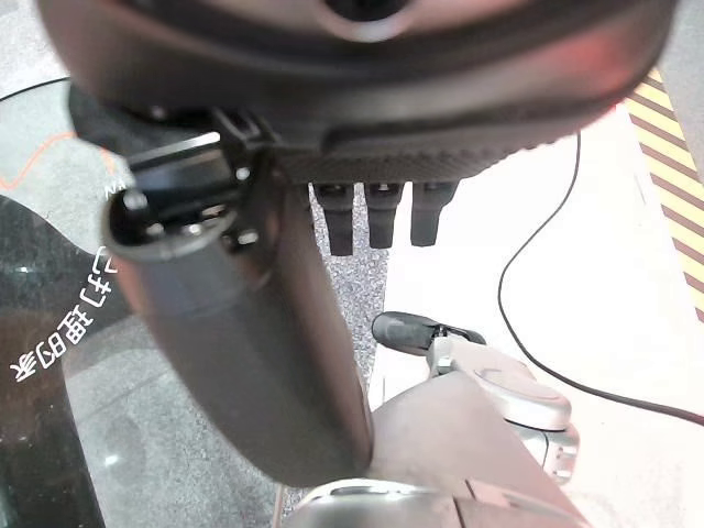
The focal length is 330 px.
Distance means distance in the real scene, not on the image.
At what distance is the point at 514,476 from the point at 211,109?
108 mm

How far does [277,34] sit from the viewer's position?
4.1cm

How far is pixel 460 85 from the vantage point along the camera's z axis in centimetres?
4.5

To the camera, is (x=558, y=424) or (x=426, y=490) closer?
(x=426, y=490)

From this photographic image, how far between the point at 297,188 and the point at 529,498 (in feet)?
0.299

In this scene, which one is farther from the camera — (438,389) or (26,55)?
(26,55)

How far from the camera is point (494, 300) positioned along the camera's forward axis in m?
0.581

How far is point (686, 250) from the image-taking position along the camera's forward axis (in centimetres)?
54.3

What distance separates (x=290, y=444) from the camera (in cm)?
6.7

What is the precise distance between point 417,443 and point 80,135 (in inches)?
4.00

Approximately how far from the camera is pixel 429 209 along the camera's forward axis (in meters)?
0.123

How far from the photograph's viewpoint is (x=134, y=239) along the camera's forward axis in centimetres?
4.5

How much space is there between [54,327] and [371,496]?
28.7 cm

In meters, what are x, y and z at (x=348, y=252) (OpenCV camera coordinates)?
(0.000, -0.009, 0.151)

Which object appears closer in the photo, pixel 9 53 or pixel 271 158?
pixel 271 158

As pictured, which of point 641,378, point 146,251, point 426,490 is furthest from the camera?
point 641,378

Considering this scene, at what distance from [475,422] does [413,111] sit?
10.3cm

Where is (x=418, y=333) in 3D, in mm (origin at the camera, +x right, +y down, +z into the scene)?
(112, 96, 519)

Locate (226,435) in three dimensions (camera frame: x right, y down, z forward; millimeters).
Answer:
(-23, 31, 64)

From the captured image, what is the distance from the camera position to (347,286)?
1.885ft

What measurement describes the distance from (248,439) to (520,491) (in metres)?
0.069

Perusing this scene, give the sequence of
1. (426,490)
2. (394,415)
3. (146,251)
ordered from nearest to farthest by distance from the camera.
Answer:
(146,251), (426,490), (394,415)

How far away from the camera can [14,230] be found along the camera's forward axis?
0.272 meters
